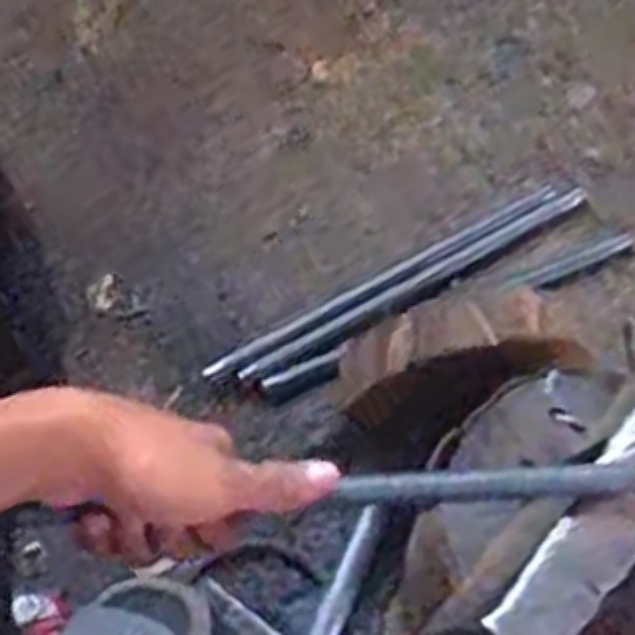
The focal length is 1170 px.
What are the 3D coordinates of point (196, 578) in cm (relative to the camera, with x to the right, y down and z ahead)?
(-9.5, 20.6, 91.1)

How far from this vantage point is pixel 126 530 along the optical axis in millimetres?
531

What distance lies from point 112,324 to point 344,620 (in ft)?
1.026

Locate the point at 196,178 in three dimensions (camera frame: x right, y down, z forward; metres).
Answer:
(-0.107, -0.122, 1.037)

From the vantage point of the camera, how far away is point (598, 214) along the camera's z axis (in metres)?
1.022

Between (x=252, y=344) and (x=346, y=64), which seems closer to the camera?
(x=252, y=344)

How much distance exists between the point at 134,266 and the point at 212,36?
23.5 cm

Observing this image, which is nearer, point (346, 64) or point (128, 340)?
point (128, 340)

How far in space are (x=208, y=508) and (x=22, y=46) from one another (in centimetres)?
66.8

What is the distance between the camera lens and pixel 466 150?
1046 mm

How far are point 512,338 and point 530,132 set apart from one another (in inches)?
12.64

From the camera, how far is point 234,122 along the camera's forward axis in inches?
41.64

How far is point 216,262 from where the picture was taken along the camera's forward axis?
1.006 metres

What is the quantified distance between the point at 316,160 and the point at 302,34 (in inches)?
5.19

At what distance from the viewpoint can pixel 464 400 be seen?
79.6cm

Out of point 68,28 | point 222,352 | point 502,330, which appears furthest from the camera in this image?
point 68,28

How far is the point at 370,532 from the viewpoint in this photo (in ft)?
2.971

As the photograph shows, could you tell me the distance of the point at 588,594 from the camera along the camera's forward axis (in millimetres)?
566

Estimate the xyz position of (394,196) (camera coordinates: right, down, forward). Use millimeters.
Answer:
(67, -105, 1028)

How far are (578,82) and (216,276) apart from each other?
1.231 ft

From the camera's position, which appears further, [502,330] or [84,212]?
[84,212]

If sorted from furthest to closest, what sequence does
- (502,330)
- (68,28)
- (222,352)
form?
(68,28)
(222,352)
(502,330)

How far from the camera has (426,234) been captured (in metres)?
1.008
